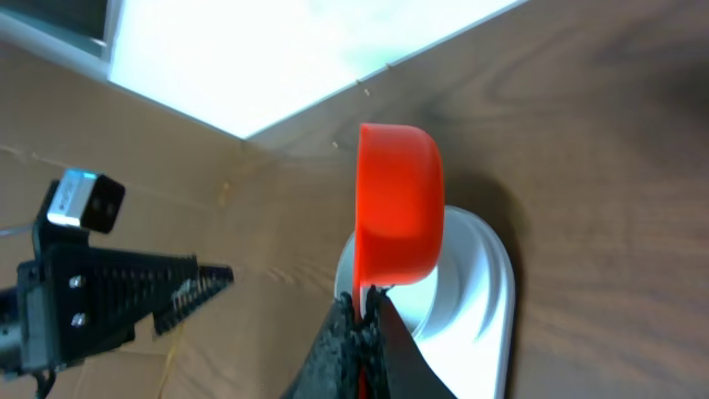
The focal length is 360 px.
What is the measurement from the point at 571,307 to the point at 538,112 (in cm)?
17.2

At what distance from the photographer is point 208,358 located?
0.723 meters

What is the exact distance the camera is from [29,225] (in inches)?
29.52

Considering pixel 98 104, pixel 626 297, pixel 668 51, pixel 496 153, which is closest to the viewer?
pixel 626 297

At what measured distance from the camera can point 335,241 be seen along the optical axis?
1.674 ft

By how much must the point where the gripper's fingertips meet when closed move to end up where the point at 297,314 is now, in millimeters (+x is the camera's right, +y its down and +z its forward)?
(-79, 136, 431)

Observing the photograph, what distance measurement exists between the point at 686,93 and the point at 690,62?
0.078 feet

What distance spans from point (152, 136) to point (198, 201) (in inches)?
7.83

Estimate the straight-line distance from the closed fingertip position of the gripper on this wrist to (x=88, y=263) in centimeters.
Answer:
18.8

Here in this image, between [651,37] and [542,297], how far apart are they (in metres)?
0.216

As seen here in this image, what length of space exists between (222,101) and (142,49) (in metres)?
0.184

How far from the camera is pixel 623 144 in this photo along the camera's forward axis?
26.4 centimetres

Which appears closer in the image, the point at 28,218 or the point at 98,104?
the point at 28,218

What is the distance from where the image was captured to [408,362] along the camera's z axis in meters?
0.064

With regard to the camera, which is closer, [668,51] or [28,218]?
[668,51]

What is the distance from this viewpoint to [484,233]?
0.299 metres

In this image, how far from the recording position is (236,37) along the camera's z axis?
0.565 m

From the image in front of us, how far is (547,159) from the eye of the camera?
0.306m

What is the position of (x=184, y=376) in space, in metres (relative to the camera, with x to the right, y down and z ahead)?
(-0.372, 0.398, 0.794)

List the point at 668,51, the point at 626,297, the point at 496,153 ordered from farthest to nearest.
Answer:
the point at 496,153
the point at 668,51
the point at 626,297

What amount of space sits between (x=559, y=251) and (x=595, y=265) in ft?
0.085

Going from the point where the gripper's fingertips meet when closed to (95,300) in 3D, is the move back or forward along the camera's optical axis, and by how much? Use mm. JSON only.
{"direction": "forward", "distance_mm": 108}

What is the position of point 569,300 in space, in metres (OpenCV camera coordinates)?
(0.158, 0.075, 0.257)

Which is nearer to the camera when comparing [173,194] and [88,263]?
[88,263]

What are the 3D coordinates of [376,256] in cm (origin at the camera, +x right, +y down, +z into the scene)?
(0.6, 1.5, 9.1)

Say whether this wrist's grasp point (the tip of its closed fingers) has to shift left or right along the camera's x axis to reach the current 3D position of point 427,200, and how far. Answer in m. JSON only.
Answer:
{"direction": "right", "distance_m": 0.020}

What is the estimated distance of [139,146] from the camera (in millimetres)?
892
